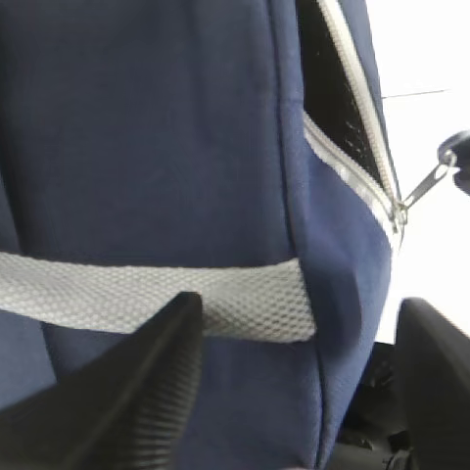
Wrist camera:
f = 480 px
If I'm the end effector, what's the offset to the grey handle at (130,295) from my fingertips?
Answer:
left: 4.5 cm / up: 1.3 cm / forward: 0.9 cm
